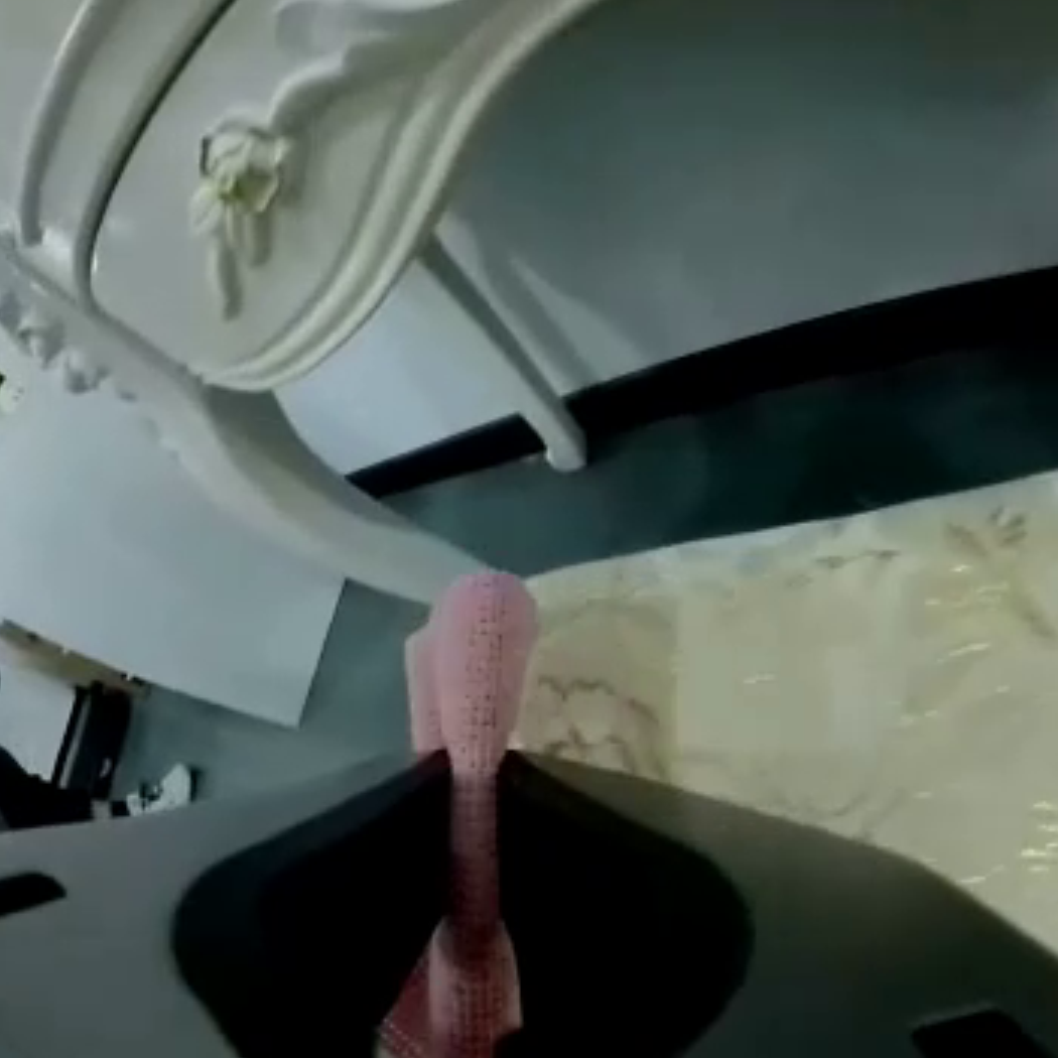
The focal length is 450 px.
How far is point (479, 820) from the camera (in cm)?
9.7
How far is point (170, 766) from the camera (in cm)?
123.0
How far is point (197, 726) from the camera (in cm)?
121.0
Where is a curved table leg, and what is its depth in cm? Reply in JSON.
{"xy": [237, 445], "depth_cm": 26.0}
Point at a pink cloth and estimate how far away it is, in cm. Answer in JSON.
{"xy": [494, 618], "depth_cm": 10.6}
